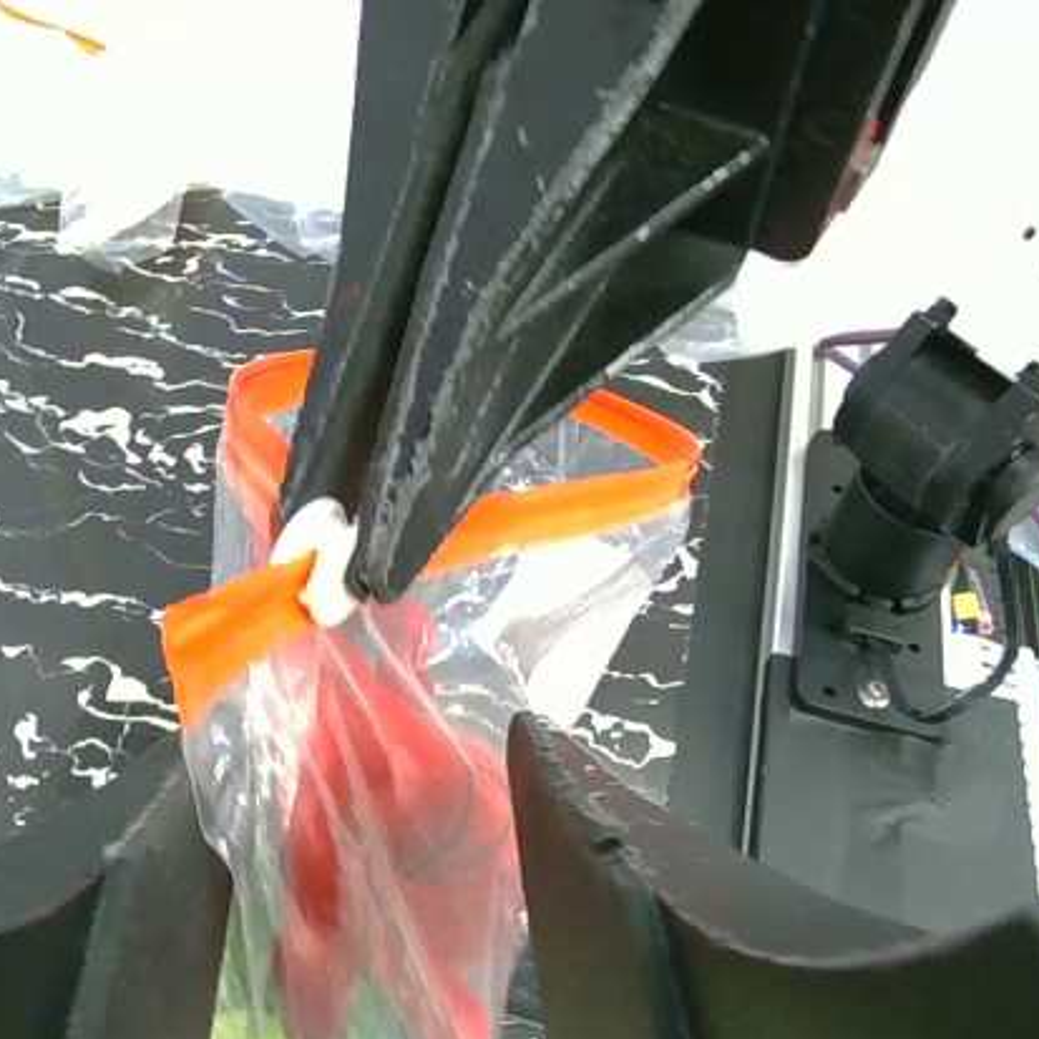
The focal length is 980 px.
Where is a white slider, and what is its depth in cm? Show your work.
Location: (320, 559)
Endpoints: (295, 515), (356, 604)
Apparent size = √((356 - 295)² + (604 - 515)²) = 108 px
Actual size ≈ 1.5 cm
Distance = focal length × actual size / apparent size = 980 × 1.5 / 108 = 13.6 cm
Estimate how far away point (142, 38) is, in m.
0.707
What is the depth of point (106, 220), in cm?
63.3
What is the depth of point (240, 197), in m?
0.720
